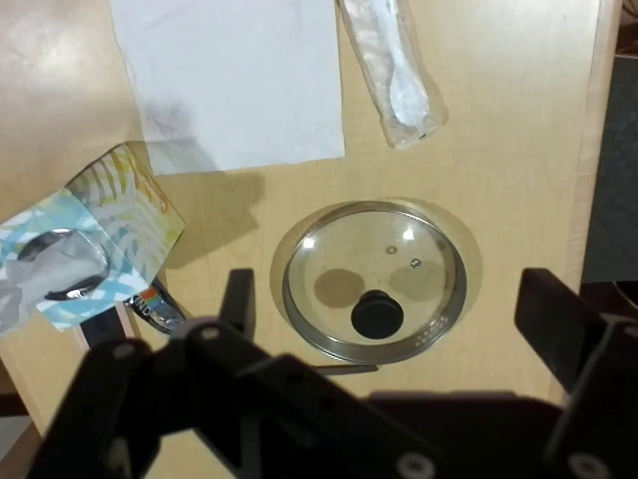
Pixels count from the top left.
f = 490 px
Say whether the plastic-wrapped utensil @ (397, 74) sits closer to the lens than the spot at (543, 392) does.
yes
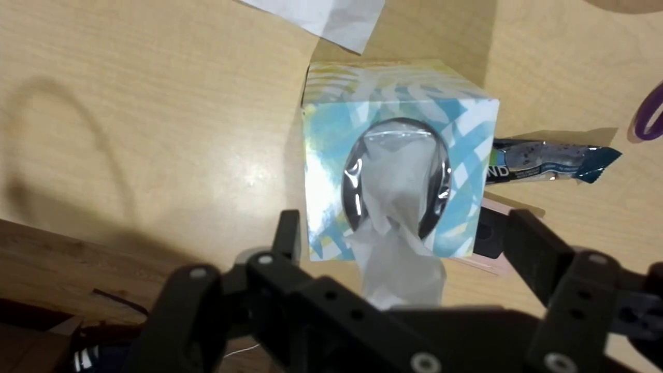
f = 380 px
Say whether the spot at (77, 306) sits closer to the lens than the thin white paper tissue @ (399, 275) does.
no
